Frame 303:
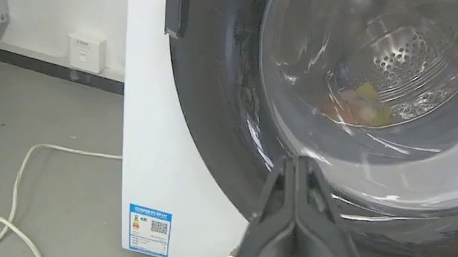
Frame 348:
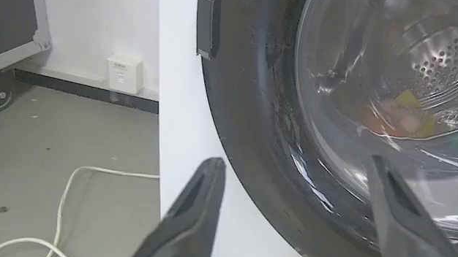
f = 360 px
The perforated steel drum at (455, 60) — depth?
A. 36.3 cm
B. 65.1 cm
A.
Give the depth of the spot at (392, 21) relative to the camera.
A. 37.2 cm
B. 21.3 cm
A.
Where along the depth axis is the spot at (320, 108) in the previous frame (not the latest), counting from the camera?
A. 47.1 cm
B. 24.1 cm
A.
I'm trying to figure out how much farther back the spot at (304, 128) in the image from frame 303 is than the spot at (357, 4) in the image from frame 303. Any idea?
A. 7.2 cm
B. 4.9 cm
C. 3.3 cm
A.
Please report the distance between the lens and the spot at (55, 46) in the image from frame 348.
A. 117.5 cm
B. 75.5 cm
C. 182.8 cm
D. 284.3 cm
A.
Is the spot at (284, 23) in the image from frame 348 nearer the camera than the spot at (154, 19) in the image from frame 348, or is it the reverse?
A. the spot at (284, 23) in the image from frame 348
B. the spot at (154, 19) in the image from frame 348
A.
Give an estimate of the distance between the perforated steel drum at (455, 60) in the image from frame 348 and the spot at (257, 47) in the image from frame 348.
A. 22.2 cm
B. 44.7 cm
A.
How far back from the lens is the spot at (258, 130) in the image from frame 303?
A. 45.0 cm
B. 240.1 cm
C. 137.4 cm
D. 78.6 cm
A.
